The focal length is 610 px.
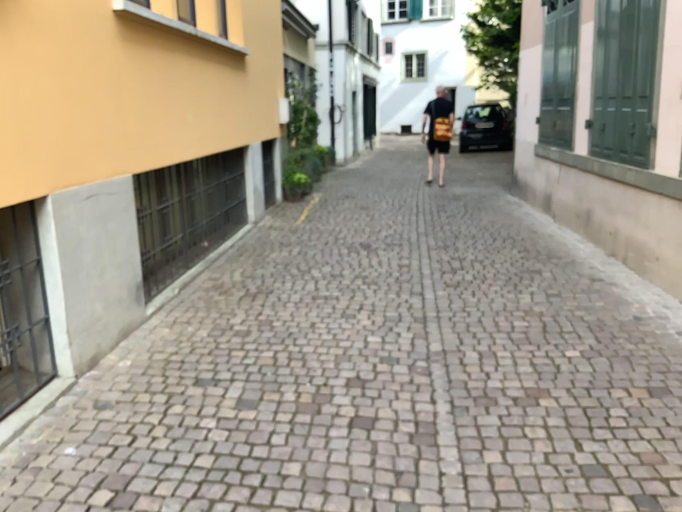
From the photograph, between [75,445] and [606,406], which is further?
[606,406]

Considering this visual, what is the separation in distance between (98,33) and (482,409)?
302 centimetres

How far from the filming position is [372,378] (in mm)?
3383

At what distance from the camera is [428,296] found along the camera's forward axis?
4.76 m

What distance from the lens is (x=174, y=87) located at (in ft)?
15.8

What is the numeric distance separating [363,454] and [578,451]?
3.02 feet

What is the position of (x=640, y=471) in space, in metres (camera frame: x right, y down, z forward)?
(1.21, 0.87, 2.49)

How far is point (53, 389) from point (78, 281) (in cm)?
58

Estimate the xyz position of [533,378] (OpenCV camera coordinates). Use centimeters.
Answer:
(105, 66, 333)

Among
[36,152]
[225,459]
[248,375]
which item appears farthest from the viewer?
[248,375]

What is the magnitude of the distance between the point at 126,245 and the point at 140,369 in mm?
881

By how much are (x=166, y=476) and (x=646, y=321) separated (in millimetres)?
3236

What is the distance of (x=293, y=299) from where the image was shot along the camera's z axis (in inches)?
185

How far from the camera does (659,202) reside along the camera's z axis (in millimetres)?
4921

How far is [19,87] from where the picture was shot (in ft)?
9.18

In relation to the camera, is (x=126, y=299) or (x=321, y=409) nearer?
(x=321, y=409)

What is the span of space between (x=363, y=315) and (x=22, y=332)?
218cm

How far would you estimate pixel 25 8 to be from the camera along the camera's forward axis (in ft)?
9.31

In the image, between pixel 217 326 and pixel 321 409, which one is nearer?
pixel 321 409

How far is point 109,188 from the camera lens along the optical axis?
12.0 ft

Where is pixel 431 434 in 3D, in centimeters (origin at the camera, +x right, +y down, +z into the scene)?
(42, 82, 282)

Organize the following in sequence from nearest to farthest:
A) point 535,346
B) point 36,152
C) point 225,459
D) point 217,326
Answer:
point 225,459
point 36,152
point 535,346
point 217,326

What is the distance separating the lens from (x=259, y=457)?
8.61 ft
